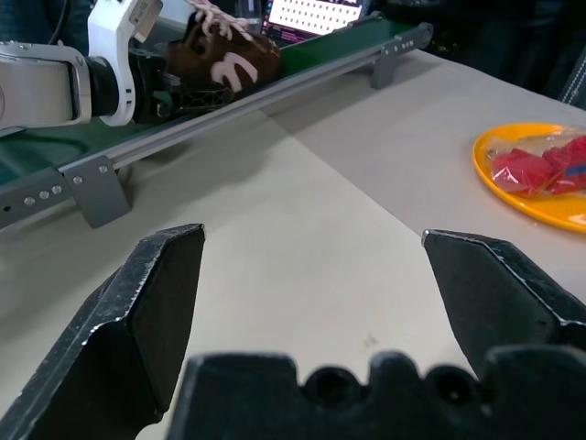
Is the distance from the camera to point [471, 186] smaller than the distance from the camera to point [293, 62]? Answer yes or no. yes
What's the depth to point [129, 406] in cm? approximately 6.4 cm
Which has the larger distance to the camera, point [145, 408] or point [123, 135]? point [123, 135]
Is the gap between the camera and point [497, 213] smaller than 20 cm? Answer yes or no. no
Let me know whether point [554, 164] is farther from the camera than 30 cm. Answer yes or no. yes
